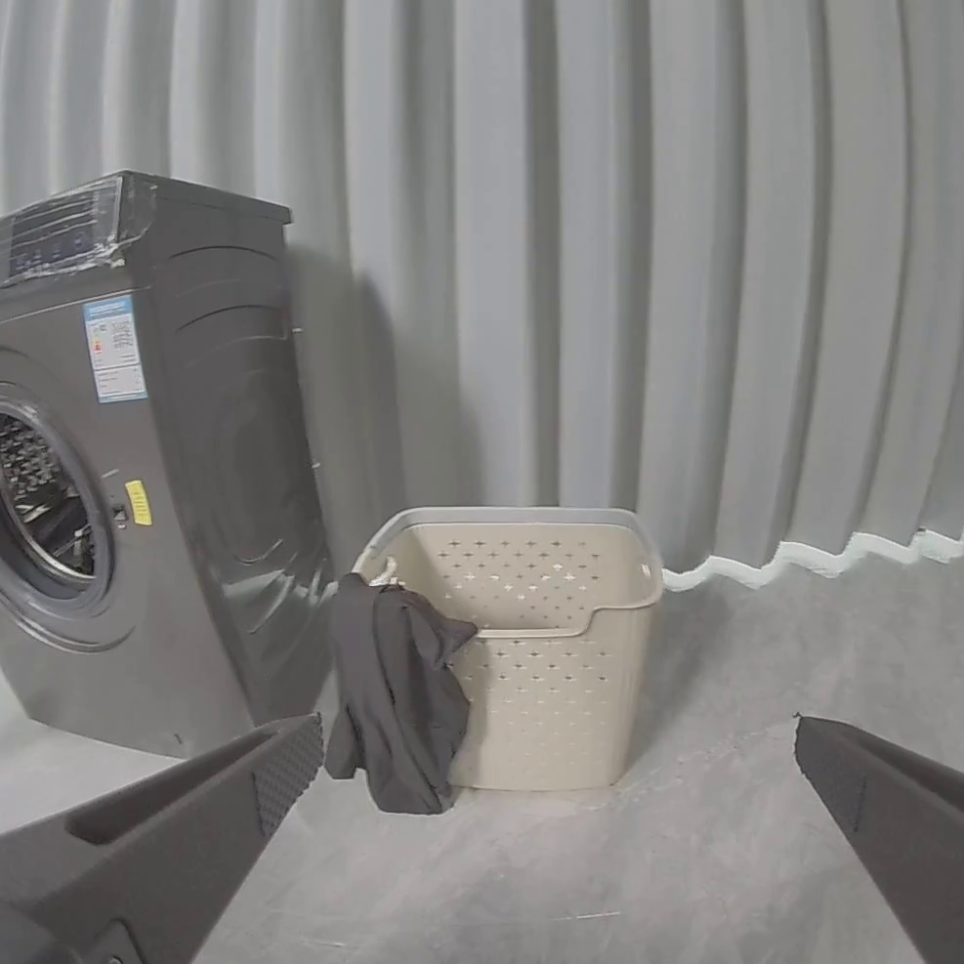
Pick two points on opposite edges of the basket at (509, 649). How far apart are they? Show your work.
Real span ≈ 42.9 cm
Edge pixels: (506, 790), (512, 509)
Span in pixels = √((512 − 506)² + (790 − 509)²) = 281 px
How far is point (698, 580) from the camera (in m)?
1.220
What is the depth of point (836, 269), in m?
1.011
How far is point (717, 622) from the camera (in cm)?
105.7
